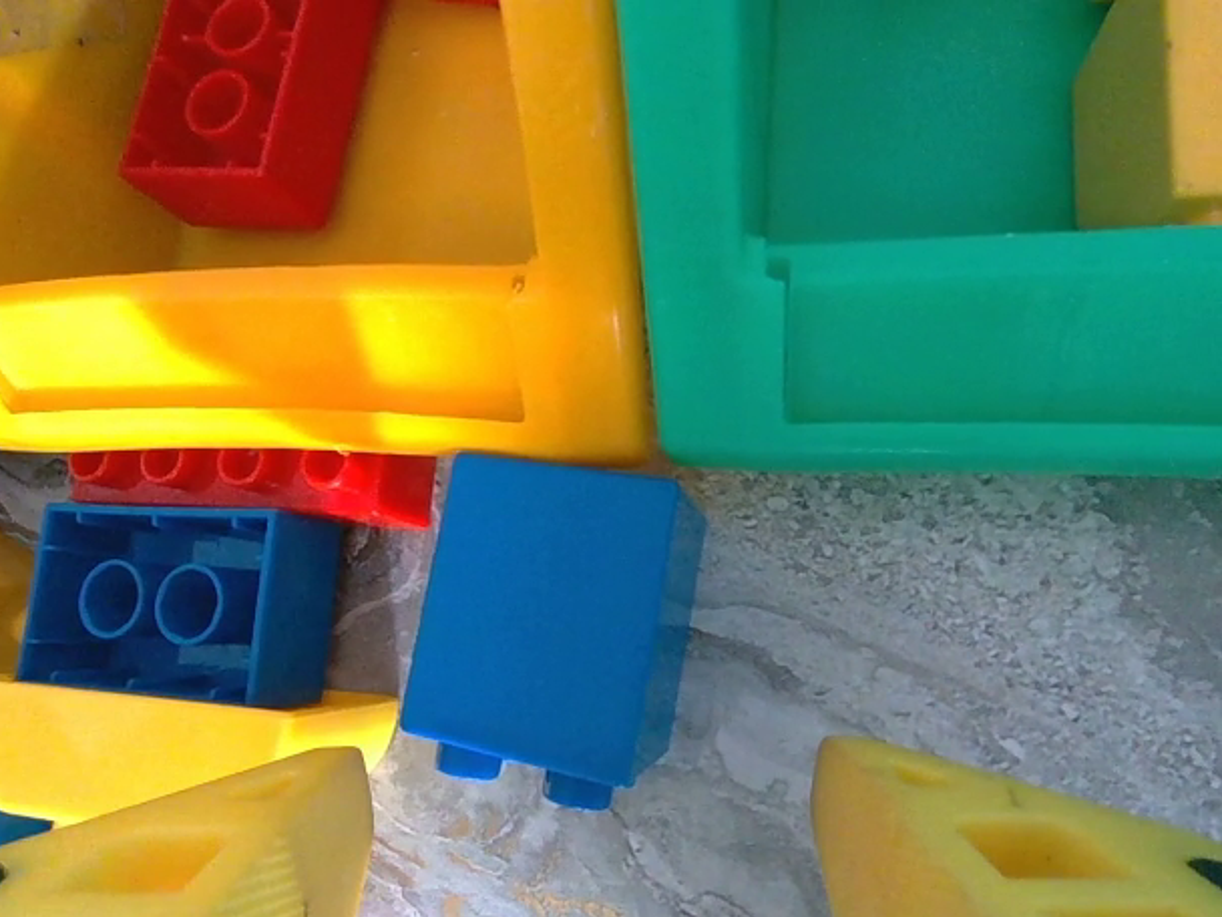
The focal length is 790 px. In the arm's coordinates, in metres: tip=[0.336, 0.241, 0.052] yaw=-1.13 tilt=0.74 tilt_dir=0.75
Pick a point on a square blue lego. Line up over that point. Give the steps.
Square blue lego: at (551, 614)
Spot straight below the gripper: (597, 778)
Error right in the picture ≈ -0.005 m
Error up in the picture ≈ 0.020 m
Picture right, in the arm's axes = (cos(yaw), sin(yaw)) = (cos(-1.13), sin(-1.13)) = (0.427, -0.904)
Picture up, in the arm's axes = (-sin(yaw), cos(yaw)) = (0.904, 0.427)
Move = error right × picture right + error up × picture up = -0.005 × (0.427, -0.904) + 0.020 × (0.904, 0.427) = (0.016, 0.013) m
Target = tip + move = (0.336, 0.241) + (0.016, 0.013) = (0.352, 0.254) m
Length of the move = √(0.016² + 0.013²) = 0.021 m
Lined up already (within 0.02 m)? 0.021 ≥ 0.02, so no
